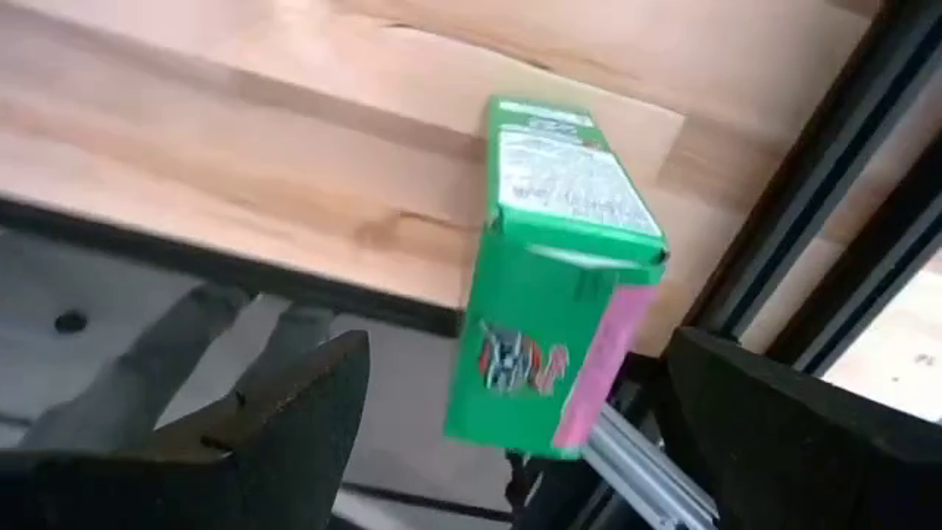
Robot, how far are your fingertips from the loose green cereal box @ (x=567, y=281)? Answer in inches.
0.7in
